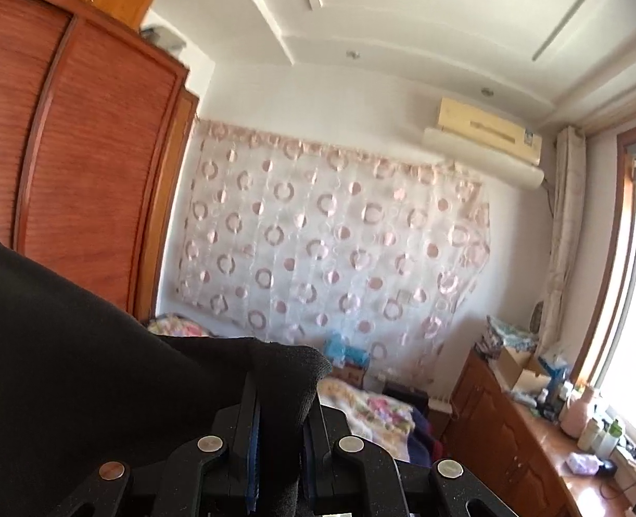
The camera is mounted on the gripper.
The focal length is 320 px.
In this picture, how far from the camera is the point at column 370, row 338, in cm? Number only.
224.4

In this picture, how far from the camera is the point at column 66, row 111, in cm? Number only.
76.7

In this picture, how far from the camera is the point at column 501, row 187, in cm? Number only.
208.8

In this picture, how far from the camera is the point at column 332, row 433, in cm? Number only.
8.1

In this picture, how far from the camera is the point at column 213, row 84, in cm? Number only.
241.0

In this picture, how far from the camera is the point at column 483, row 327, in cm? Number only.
208.8

